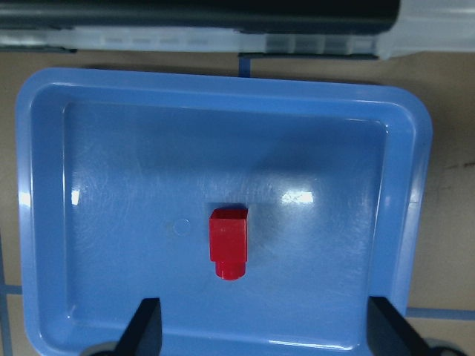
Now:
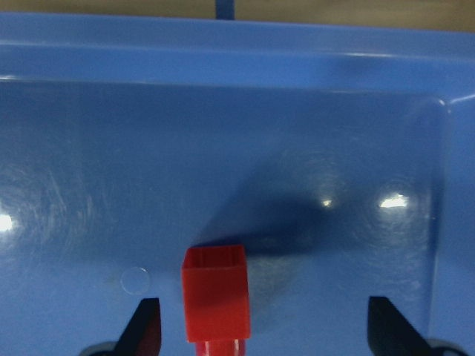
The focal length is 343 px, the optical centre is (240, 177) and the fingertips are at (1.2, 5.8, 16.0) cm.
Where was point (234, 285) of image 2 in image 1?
[239, 230]
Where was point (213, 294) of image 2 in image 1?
[226, 234]
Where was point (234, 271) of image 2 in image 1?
[240, 222]
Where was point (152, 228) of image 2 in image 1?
[193, 196]
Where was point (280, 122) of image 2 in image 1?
[276, 134]
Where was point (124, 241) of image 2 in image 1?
[176, 202]
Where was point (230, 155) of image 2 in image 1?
[243, 153]
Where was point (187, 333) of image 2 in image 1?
[210, 256]
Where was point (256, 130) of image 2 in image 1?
[260, 139]
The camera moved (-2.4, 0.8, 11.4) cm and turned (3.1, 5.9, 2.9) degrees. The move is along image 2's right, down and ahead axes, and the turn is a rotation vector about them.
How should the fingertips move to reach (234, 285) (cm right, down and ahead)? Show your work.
Same point in image 1: (239, 230)
Lens distortion: small
Corrected for the turn = (239, 230) rotated by (-3.1, -5.9, -2.9) degrees = (207, 250)
Shift in y = 250 - 285 = -35 px
Pixels from centre = 250 - 177 = 73 px
Depth = (focal length * move down - pixels from centre * move ahead) / shift = (343 * 0.8 - 73 * 11.4) / (-35) = (274.4 - 832.2) / (-35) = -557.8 / (-35) = 15.9 cm
Right of the camera = (x - centre x) * depth / focal length = (234 - 240) * 15.9 / 343 = -0.3 cm
Down from the camera = (y - centre y) * depth / focal length = (285 - 177) * 15.9 / 343 = 5.0 cm
Offset = (right, down, depth) - fingertips = (-0.3, 5.0, 15.9) - (1.2, 5.8, 16.0) = (-1.5, -0.8, -0.1) cm
Is that point where the fingertips would close? yes
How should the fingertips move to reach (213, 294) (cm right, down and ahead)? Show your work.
Same point in image 1: (226, 234)
Lens distortion: small
Corrected for the turn = (226, 234) rotated by (-3.1, -5.9, -2.9) degrees = (193, 255)
Shift in y = 255 - 294 = -39 px
Pixels from centre = 255 - 177 = 78 px
Depth = (focal length * move down - pixels from centre * move ahead) / shift = (343 * 0.8 - 78 * 11.4) / (-39) = (274.4 - 889.2) / (-39) = -614.8 / (-39) = 15.8 cm
Right of the camera = (x - centre x) * depth / focal length = (213 - 240) * 15.8 / 343 = -1.2 cm
Down from the camera = (y - centre y) * depth / focal length = (294 - 177) * 15.8 / 343 = 5.4 cm
Offset = (right, down, depth) - fingertips = (-1.2, 5.4, 15.8) - (1.2, 5.8, 16.0) = (-2.4, -0.4, -0.2) cm
Is that point where the fingertips would close? maybe
